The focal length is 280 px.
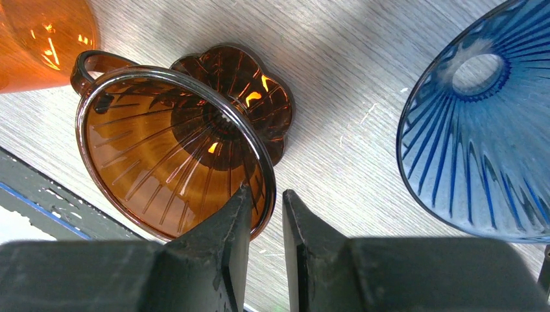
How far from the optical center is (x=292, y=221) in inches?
3.80

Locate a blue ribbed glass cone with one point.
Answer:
[454, 163]

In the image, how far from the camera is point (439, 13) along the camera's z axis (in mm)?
144

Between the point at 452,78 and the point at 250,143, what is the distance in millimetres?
122

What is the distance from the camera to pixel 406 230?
222 mm

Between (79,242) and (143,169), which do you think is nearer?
(79,242)

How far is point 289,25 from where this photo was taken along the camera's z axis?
0.165 meters

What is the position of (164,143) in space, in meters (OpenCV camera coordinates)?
(-0.069, -0.010, 0.181)

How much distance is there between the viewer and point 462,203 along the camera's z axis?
0.392 feet

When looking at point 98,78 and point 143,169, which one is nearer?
point 98,78

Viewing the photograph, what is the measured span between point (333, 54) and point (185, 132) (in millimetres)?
107

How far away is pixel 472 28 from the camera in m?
0.079

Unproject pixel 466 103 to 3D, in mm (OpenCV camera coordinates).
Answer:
(108, -31, 154)

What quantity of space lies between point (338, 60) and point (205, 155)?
0.348 ft

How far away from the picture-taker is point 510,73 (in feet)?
0.475

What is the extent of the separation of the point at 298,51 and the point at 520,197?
13.3 centimetres

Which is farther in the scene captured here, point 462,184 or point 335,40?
point 335,40

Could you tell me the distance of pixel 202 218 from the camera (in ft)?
0.599
